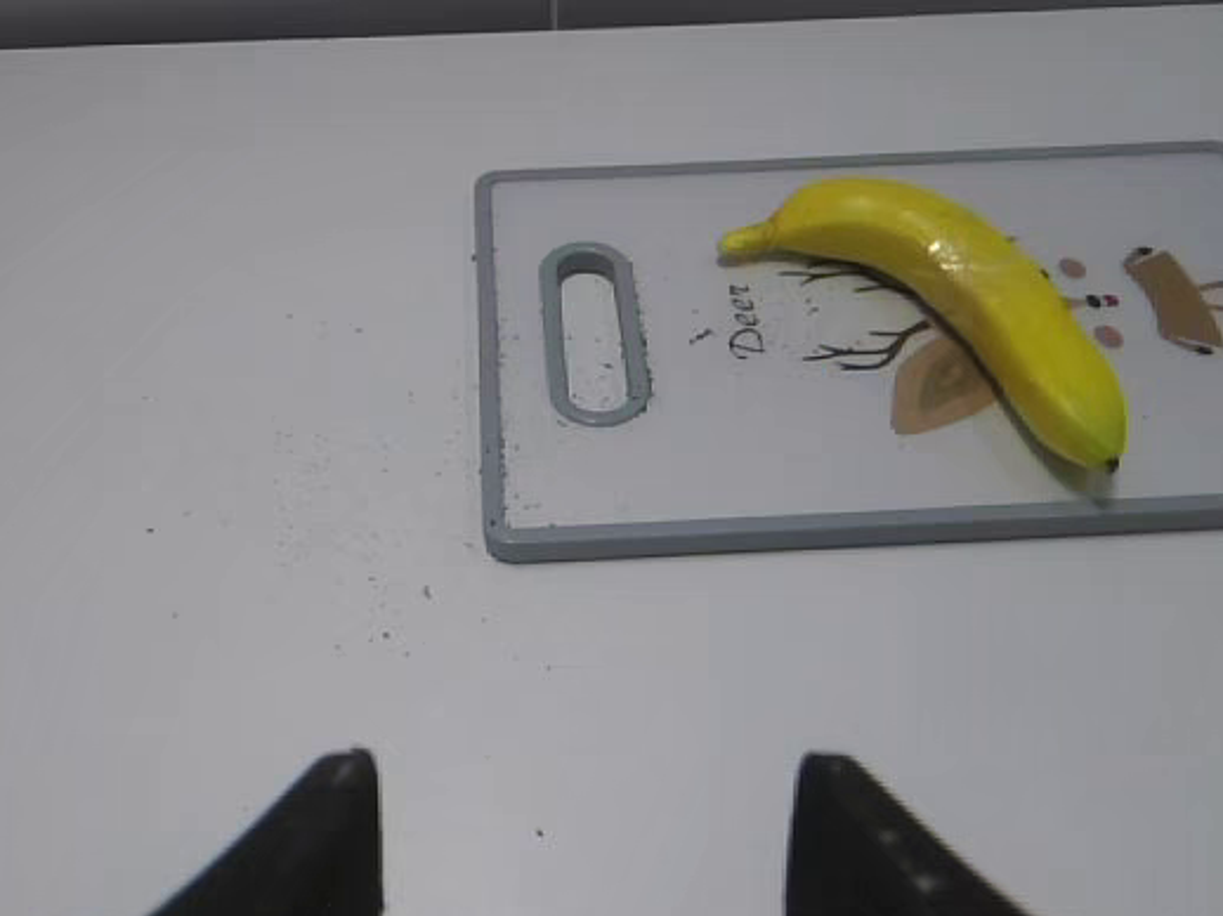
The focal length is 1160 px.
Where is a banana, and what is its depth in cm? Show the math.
Position in the image: (969, 272)
Edges: (790, 199), (1123, 397)
Span in pixels = sqrt((1123 - 790)^2 + (397 - 199)^2) = 387 px
Physical span ≈ 15.9 cm
Distance from the camera = focal length * physical span / span in pixels = 1160 * 15.9 / 387 = 47.7 cm
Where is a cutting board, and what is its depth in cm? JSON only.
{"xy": [685, 402], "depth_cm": 45.6}
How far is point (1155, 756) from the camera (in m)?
0.359
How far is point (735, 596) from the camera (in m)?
0.404
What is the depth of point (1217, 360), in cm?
46.0
